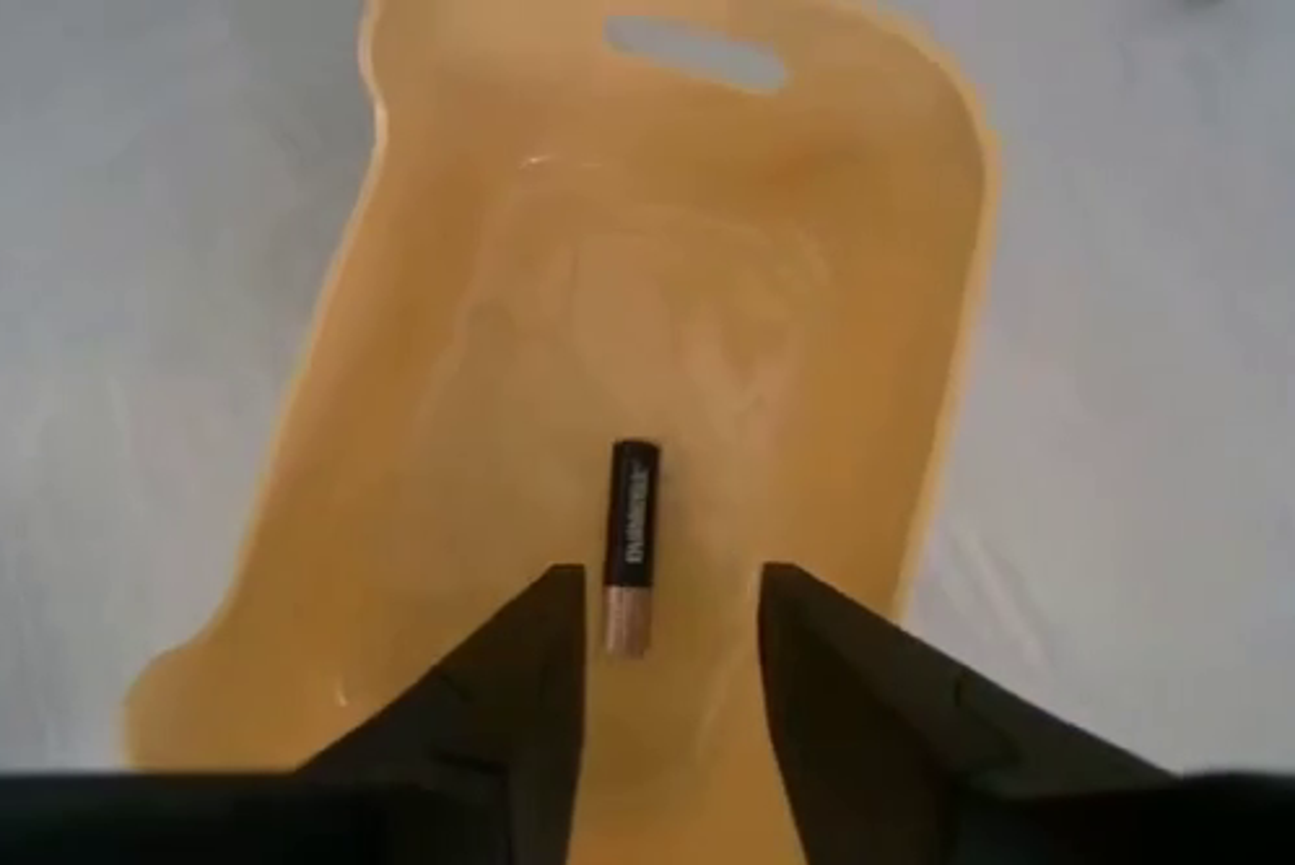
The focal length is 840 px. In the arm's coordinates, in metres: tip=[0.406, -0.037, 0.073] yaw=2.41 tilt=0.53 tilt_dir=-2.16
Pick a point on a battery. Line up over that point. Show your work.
Battery: at (634, 476)
Going straight down, the gripper lands at: (676, 611)
Error right in the picture: about -0.009 m
Error up in the picture: about 0.027 m
Picture right, in the arm's axes = (cos(yaw), sin(yaw)) = (cos(2.41), sin(2.41)) = (-0.744, 0.668)
Picture up, in the arm's axes = (-sin(yaw), cos(yaw)) = (-0.668, -0.744)
Move = error right * picture right + error up * picture up = -0.009 * (-0.744, 0.668) + 0.027 * (-0.668, -0.744) = (-0.011, -0.026) m
Target = tip + move = (0.406, -0.037) + (-0.011, -0.026) = (0.395, -0.063) m
Length of the move = sqrt((-0.011)^2 + (-0.026)^2) = 0.028 m
Already lined up (within 0.02 m)? 0.028 >= 0.02, so no
